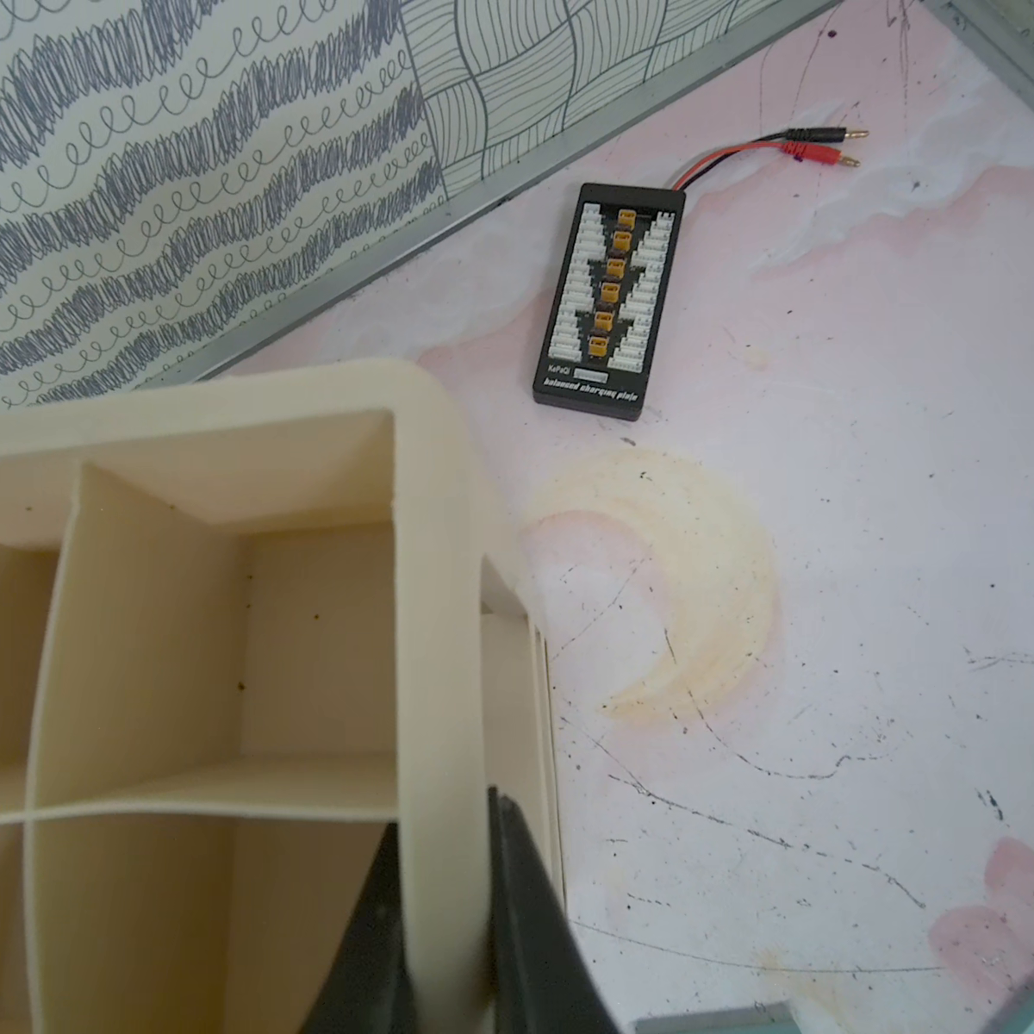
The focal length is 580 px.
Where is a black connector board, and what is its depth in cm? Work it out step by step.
Location: (625, 231)
Endpoints: (584, 410), (632, 187)
Size in pixels = √((632 - 584)² + (410 - 187)²) = 228 px
Real size ≈ 14.4 cm
Distance = focal length × real size / size in pixels = 580 × 14.4 / 228 = 36.6 cm
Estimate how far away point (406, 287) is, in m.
0.416
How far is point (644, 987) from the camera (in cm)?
29.5
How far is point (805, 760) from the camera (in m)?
0.303
